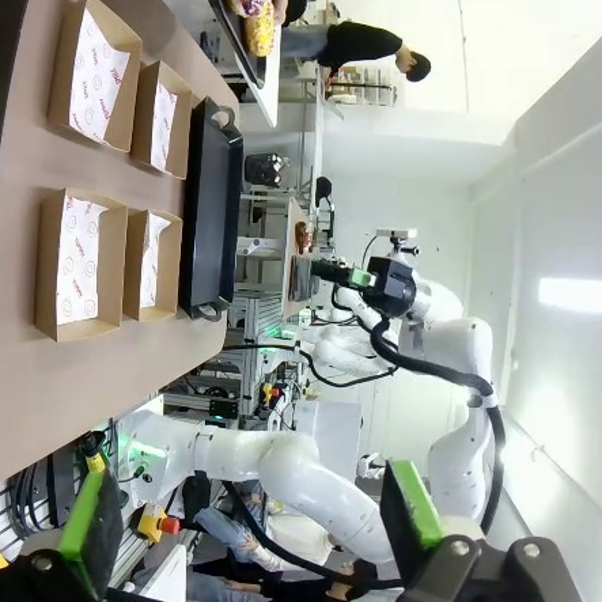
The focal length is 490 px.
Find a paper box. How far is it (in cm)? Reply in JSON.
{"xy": [156, 272], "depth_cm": 72.5}
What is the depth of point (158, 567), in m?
1.105
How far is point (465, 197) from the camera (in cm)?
459.8
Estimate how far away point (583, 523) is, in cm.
231.0
